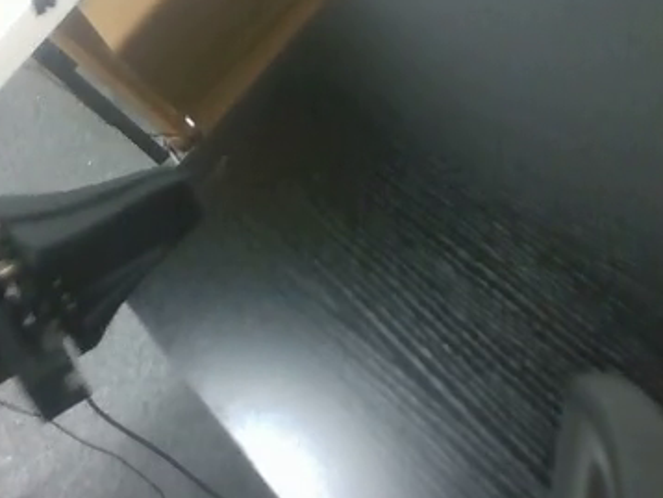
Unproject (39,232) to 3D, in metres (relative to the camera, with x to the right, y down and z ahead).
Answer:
(-0.107, -0.006, 0.407)

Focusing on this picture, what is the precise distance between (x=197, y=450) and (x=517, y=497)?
1171 mm

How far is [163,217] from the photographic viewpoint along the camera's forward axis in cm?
43.4

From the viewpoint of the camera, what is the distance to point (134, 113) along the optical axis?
2.237m

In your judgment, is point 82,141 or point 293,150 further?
point 82,141

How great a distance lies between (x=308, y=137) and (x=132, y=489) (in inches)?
41.56

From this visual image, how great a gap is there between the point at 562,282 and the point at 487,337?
4.5cm

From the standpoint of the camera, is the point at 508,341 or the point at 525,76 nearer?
the point at 508,341

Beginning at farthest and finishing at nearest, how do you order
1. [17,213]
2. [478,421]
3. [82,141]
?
[82,141], [478,421], [17,213]

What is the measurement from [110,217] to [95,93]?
1.843 metres

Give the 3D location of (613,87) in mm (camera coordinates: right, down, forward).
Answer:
(150, -86, 612)

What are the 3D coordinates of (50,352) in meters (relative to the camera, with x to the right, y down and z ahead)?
(-0.099, 0.037, 0.388)

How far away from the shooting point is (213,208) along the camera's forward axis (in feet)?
2.555

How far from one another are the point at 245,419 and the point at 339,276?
0.100 m

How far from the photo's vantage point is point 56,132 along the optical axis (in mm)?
2681

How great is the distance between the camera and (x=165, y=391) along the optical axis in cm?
174.2

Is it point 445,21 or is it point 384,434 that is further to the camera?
point 445,21

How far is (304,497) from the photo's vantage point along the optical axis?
572 millimetres

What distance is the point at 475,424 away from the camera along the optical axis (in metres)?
0.534

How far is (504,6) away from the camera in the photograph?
0.713 m

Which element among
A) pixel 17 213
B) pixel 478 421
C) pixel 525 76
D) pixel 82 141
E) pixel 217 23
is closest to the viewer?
pixel 17 213

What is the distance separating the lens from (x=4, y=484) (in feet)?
6.215

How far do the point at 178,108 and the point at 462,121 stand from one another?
1235 millimetres
